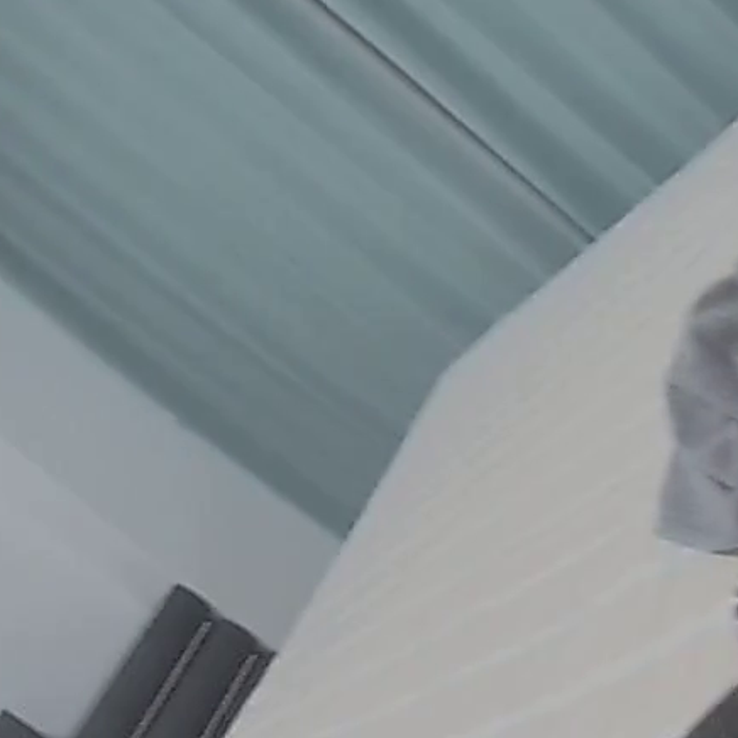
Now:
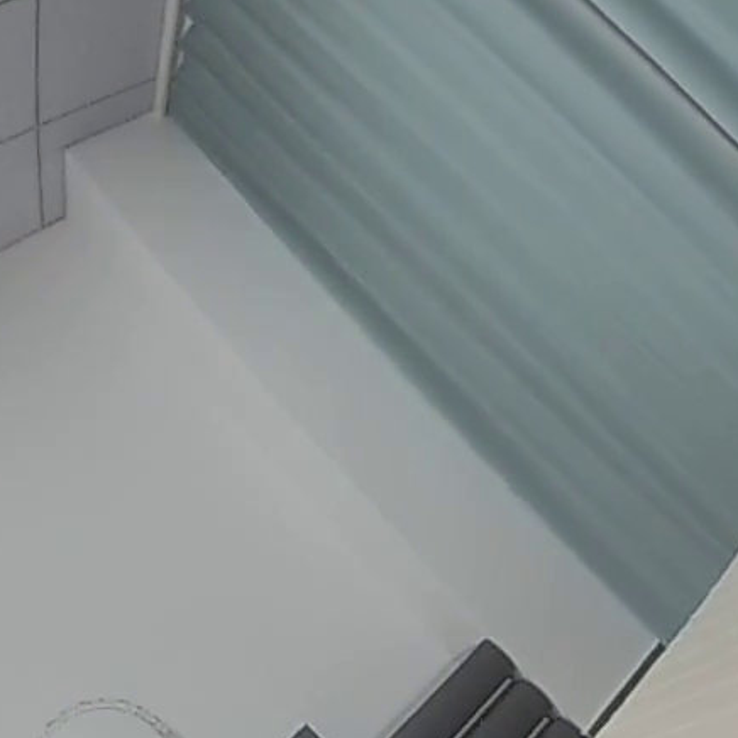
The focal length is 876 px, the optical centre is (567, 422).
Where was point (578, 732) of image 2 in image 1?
[269, 665]
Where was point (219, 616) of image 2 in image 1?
out of view
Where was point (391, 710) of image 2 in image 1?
[94, 676]
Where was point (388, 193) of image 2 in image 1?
[5, 125]
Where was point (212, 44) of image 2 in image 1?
out of view
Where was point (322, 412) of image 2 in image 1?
out of view
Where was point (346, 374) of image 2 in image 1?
out of view
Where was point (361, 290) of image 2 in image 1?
out of view
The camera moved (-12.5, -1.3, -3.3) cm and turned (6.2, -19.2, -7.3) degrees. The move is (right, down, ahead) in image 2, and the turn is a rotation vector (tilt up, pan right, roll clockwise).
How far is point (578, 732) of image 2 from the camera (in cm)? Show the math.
In image 1: (269, 665)
Lens distortion: too large to triangulate
Depth by eye ≈ 283.1 cm
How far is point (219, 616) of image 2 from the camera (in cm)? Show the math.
In image 1: out of view, so can't triangulate
Depth by eye ≈ 286.6 cm
